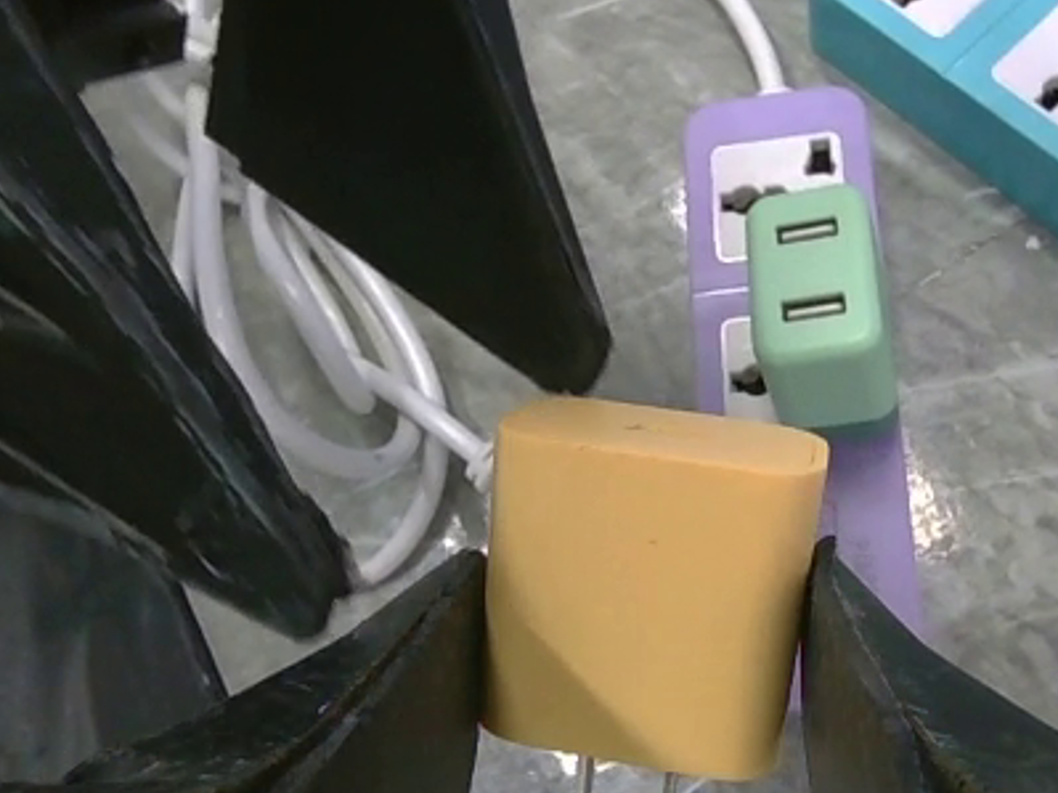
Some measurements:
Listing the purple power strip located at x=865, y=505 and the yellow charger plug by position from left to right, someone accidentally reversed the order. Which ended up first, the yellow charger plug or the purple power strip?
the purple power strip

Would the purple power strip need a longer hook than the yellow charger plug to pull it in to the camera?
yes

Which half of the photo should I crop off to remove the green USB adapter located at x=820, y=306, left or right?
right

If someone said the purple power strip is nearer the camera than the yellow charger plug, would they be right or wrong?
wrong

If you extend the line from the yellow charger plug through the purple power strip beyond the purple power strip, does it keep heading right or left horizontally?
right

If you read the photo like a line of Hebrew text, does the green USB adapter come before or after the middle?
before

